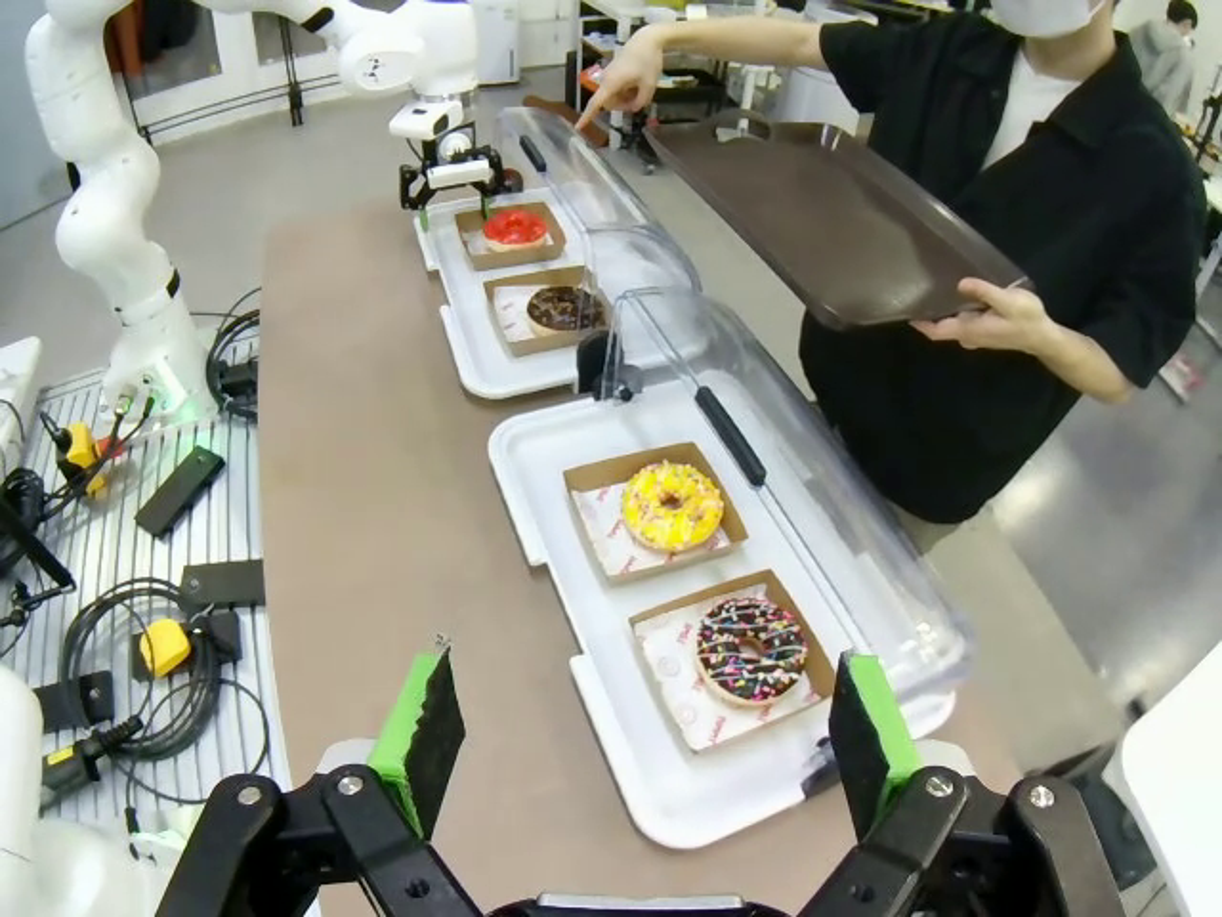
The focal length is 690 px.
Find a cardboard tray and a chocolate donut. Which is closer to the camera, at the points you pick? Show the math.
Cardboard tray: at (608, 472), depth ≈ 68.1 cm
Chocolate donut: at (749, 640), depth ≈ 55.0 cm
Compare the depths: 55.0 < 68.1
Closer: chocolate donut
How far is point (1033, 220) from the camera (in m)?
0.52
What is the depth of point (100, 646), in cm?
67.6
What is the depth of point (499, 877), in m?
0.45
